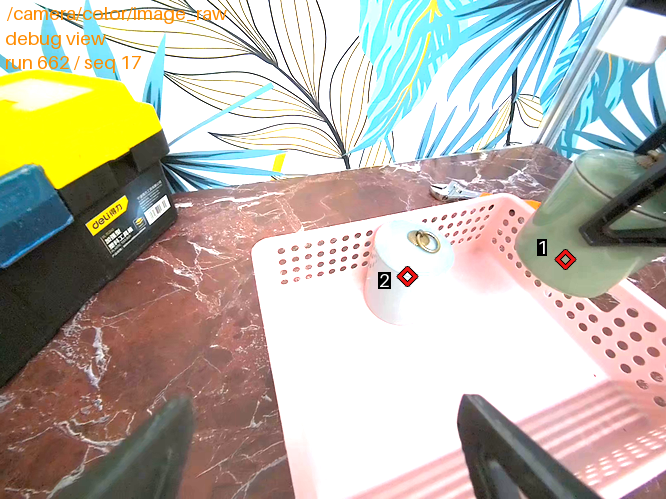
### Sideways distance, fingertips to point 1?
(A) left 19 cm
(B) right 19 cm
(B)

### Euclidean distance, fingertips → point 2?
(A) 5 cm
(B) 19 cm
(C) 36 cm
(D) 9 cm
(B)

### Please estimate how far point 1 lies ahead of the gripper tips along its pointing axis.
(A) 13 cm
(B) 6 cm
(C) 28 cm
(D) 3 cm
(A)

